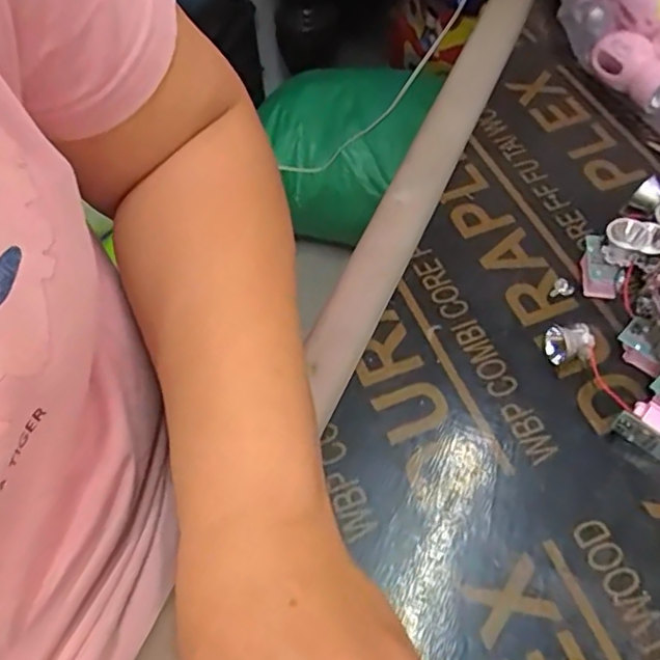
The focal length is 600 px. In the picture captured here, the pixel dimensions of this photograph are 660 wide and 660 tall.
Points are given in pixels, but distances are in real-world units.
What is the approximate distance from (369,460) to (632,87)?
0.34 meters

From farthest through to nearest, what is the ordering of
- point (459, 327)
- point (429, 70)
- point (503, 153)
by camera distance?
1. point (429, 70)
2. point (503, 153)
3. point (459, 327)

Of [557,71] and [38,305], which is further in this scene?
[557,71]

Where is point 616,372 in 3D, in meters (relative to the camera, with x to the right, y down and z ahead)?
(0.154, 0.023, 0.324)

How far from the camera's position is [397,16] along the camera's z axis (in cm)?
124.3

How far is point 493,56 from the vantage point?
0.45 meters

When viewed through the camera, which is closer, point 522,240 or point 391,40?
point 522,240

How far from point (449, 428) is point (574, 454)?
0.206 feet

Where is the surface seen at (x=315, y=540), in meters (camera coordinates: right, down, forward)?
(-0.006, 0.083, 0.237)

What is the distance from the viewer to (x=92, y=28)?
228 mm

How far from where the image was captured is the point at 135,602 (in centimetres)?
30.5

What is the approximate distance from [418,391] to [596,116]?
0.836 ft

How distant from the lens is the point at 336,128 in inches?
44.52

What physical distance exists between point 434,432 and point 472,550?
2.36 inches

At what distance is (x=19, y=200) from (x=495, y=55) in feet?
1.24

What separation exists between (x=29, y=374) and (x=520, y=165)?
33.5 centimetres

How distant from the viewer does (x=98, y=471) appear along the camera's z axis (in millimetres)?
265

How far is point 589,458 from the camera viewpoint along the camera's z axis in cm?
30.3

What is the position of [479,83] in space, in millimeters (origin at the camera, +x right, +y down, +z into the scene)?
(109, -179, 437)

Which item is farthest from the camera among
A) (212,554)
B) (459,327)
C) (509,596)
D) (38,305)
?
(459,327)

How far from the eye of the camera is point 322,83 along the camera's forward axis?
1181 millimetres

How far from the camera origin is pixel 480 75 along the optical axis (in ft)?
1.45

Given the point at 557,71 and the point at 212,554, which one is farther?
the point at 557,71
